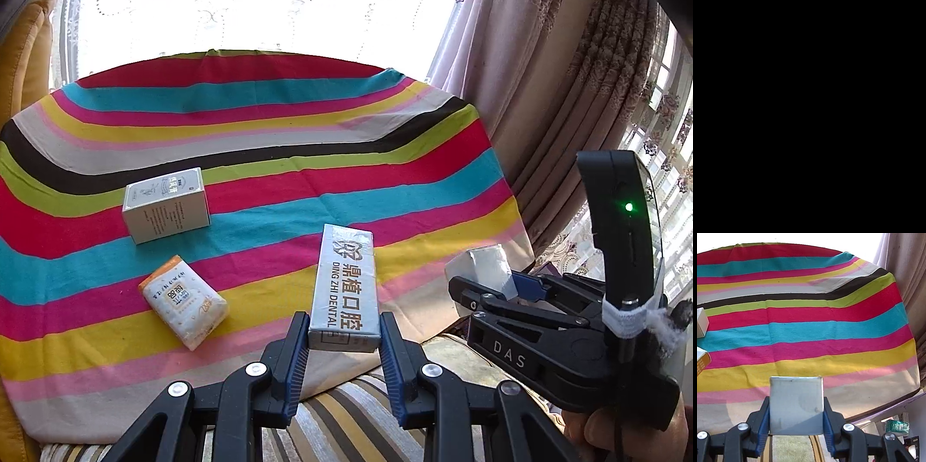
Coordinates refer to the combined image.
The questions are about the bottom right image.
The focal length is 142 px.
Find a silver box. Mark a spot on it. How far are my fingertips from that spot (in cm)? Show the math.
Where the fingertips would meet: at (797, 402), depth: about 12.9 cm
Silver box: at (796, 405), depth: about 9.6 cm
Forward = object depth - fingertip depth = 9.6 - 12.9 = -3.3 cm
Right of the fingertips: about -0.1 cm
Down from the fingertips: about -0.7 cm
Total distance = sqrt(forward^2 + right^2 + down^2) = sqrt((-3.3)^2 + (-0.1)^2 + (-0.7)^2) = 3.4 cm
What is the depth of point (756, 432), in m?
0.07
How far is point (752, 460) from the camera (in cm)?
12.4
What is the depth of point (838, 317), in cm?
36.0
